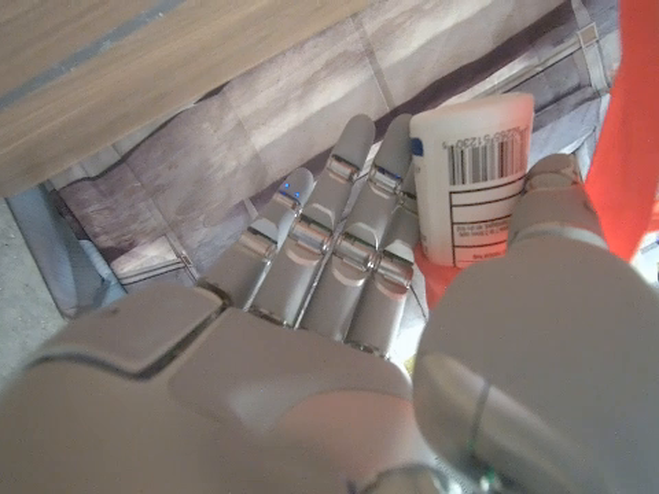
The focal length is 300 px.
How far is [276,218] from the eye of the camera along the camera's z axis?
0.384 feet

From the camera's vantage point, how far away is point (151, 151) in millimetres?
562

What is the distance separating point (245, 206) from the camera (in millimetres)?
576

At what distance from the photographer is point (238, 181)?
1.848 ft

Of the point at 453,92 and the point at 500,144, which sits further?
the point at 453,92

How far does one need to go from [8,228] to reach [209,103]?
15.29 inches

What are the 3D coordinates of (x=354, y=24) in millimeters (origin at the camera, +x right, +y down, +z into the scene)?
(41, -329, 500)

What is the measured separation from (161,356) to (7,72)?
0.327 m

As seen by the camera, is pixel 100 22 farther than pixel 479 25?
No

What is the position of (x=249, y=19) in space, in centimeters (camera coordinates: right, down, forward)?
(-9.1, -23.7, 35.6)

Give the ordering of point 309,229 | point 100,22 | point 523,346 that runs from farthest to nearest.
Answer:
1. point 100,22
2. point 309,229
3. point 523,346

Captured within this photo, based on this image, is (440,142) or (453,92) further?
(453,92)

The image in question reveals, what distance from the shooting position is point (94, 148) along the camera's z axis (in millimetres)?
521

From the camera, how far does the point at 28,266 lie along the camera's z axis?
52.9 centimetres

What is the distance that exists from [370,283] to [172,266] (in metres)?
0.624

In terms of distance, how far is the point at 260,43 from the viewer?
43.3cm

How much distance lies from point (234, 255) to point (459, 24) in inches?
22.38

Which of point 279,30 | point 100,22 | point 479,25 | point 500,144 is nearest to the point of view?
point 500,144

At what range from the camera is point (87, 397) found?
0.174 ft

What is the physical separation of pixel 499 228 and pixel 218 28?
369 millimetres

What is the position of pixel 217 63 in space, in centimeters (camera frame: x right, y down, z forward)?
(-15.2, -23.0, 42.7)

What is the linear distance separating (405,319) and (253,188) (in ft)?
1.236

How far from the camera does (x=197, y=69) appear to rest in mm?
413
